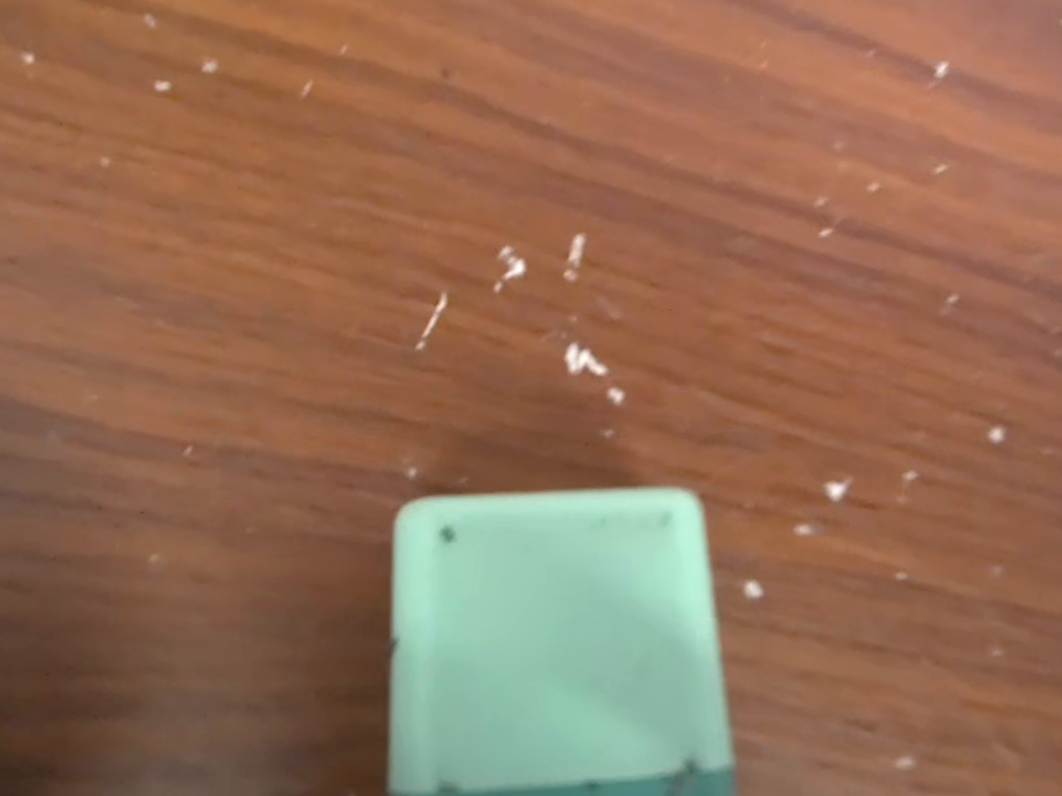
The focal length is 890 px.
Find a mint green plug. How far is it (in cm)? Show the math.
Position in the image: (561, 729)
Edge pixels: (390, 716), (725, 696)
Size in the image = sqrt((725 - 390)^2 + (716 - 696)^2) = 336 px
Actual size ≈ 3.9 cm
Depth = focal length * actual size / size in the image = 890 * 3.9 / 336 = 10.3 cm
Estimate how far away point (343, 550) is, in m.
0.13
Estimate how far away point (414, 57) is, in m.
0.15
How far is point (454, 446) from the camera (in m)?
0.14
